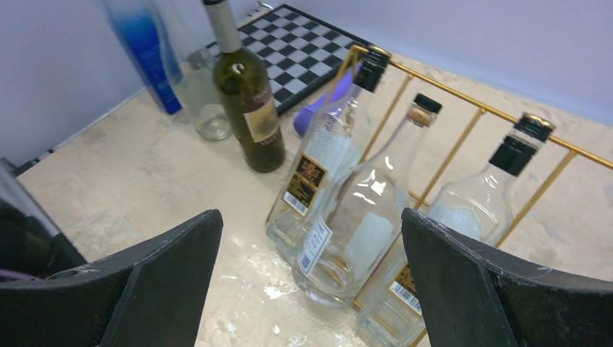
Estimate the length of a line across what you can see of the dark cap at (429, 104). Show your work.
True size ≈ 2.7 cm
Edges: (415, 96), (439, 110)
Size in the image = sqrt((439 - 415)^2 + (110 - 96)^2) = 28 px
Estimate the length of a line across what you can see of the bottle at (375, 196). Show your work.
True size ≈ 24.8 cm
Edges: (310, 296), (437, 102)
Size in the image = sqrt((437 - 310)^2 + (296 - 102)^2) = 232 px
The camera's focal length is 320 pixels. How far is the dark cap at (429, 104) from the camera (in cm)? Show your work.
Depth = focal length * true size / size in the image = 320 * 2.7 / 28 = 30.9 cm
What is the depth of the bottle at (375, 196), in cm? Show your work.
Depth = focal length * true size / size in the image = 320 * 24.8 / 232 = 34.2 cm
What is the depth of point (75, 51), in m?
0.631
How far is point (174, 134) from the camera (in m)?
0.621
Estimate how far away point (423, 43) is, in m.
0.681
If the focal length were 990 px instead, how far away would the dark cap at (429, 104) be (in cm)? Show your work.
Depth = focal length * true size / size in the image = 990 * 2.7 / 28 = 95.5 cm
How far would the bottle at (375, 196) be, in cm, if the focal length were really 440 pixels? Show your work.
Depth = focal length * true size / size in the image = 440 * 24.8 / 232 = 47.0 cm
